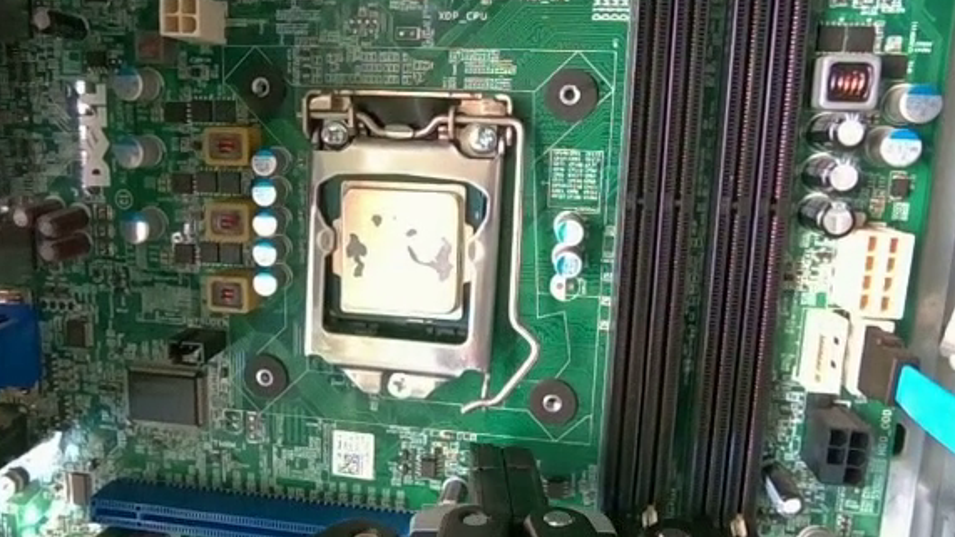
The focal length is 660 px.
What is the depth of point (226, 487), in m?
0.176
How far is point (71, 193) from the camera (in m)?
0.170
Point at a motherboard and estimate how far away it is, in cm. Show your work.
Pixel: (393, 169)
Edges: (37, 250), (926, 219)
Size in pixels = sqrt((926 - 37)^2 + (250 - 219)^2) = 890 px
True size: about 20.7 cm
Distance from the camera = focal length * true size / size in pixels = 660 * 20.7 / 890 = 15.4 cm
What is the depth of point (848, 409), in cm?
14.7
